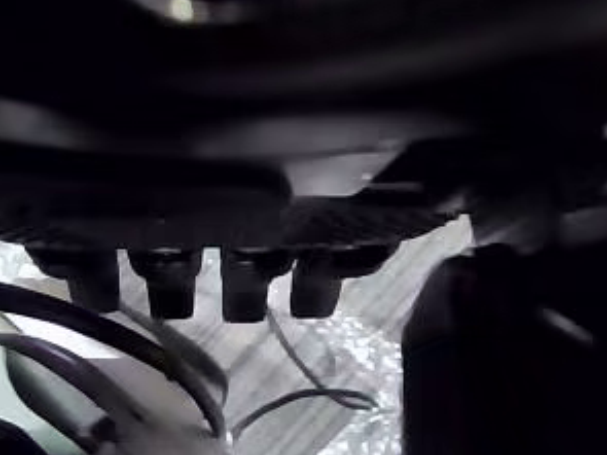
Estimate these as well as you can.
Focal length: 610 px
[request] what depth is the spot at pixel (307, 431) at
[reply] Somewhere near 63.8 centimetres.
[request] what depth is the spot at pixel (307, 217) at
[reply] Somewhere near 6.6 centimetres.
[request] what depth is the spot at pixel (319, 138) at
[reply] Somewhere near 4.9 centimetres.
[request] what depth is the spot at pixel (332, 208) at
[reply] Somewhere near 6.2 centimetres.
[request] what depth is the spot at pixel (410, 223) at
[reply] Somewhere near 6.8 centimetres.
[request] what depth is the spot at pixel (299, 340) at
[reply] Somewhere near 65.6 centimetres.
